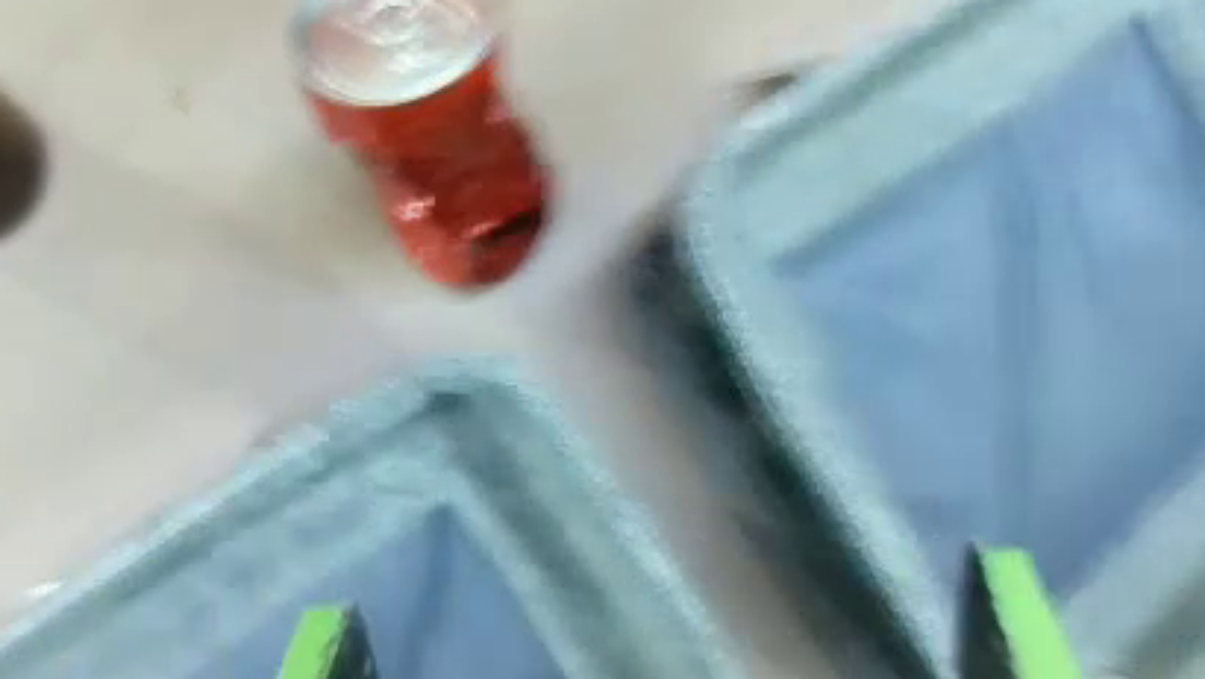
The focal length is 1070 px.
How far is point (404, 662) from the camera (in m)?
0.328
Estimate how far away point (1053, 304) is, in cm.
34.8
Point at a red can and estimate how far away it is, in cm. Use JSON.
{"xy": [421, 113], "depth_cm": 24.3}
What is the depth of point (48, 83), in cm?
36.8
